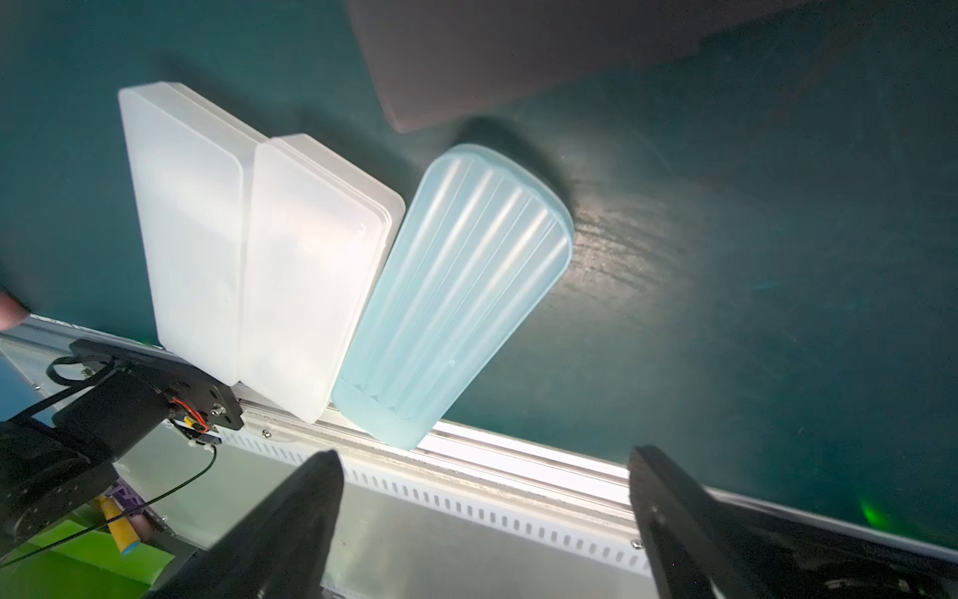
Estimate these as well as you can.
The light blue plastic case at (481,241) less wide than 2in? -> no
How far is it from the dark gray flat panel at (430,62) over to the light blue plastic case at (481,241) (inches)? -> 2.7in
